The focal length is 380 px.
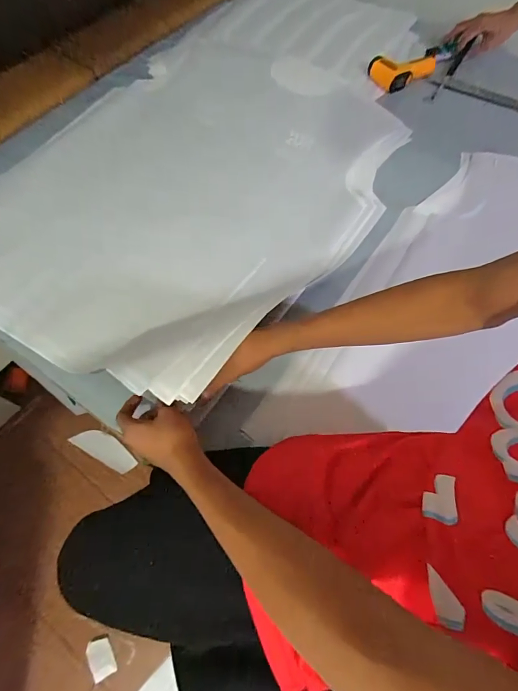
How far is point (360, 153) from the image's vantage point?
78.2 cm

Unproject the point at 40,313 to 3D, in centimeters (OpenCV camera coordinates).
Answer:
(-34.6, -5.1, 60.4)

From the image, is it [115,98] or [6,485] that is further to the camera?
[6,485]

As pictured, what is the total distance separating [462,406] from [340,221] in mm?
380

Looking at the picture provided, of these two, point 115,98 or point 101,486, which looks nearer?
point 115,98

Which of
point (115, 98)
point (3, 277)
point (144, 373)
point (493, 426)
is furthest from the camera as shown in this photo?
point (115, 98)

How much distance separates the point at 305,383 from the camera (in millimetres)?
562

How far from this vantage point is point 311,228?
0.686 m

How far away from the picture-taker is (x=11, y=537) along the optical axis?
1144 millimetres

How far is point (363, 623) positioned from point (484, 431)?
0.190 metres

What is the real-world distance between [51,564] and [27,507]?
18.7 cm

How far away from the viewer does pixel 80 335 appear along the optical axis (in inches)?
22.91

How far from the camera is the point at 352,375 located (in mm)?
558

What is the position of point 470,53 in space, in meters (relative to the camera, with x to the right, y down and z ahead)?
(0.492, -0.679, 0.885)

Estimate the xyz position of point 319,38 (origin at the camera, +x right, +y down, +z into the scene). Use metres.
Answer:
(0.146, -0.742, 0.921)

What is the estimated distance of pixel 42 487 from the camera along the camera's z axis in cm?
119.4

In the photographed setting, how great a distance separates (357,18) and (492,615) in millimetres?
1299

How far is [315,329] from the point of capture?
0.464m

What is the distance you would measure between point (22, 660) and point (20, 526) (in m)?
0.339

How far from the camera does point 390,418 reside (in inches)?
21.76

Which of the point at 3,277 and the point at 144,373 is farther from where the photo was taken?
the point at 3,277

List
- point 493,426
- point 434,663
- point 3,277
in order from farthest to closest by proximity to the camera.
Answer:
point 3,277, point 493,426, point 434,663

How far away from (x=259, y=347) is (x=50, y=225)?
0.451 metres
